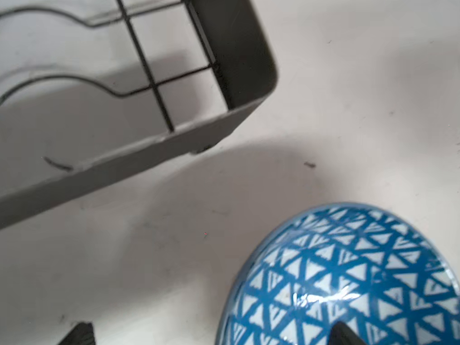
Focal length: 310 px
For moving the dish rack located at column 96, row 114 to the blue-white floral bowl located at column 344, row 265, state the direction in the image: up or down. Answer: down
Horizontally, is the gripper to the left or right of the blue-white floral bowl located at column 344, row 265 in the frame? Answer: left
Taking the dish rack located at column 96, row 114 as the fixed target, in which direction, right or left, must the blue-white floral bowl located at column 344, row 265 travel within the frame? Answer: left
